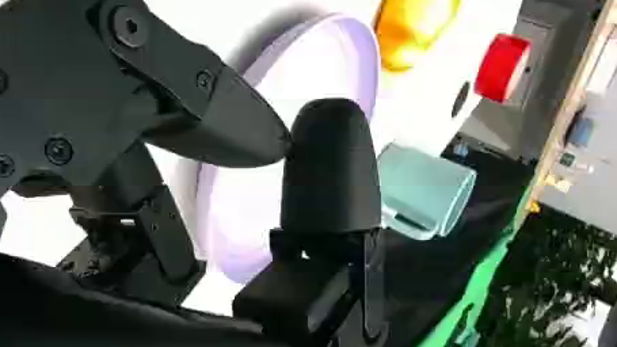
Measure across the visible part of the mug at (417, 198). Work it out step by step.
Physical size ≈ 8.8 cm
Edge pixels: (405, 235), (431, 156)
Size in pixels = √((431 − 405)² + (235 − 156)²) = 83 px
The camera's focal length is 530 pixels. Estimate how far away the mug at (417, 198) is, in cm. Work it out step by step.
Distance from the camera = focal length × physical size ÷ size in pixels = 530 × 8.8 ÷ 83 = 56.2 cm
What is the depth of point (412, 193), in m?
0.56
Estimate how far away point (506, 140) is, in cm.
236.7
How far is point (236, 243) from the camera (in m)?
0.36
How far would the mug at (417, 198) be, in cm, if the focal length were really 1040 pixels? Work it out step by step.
Distance from the camera = focal length × physical size ÷ size in pixels = 1040 × 8.8 ÷ 83 = 110.3 cm
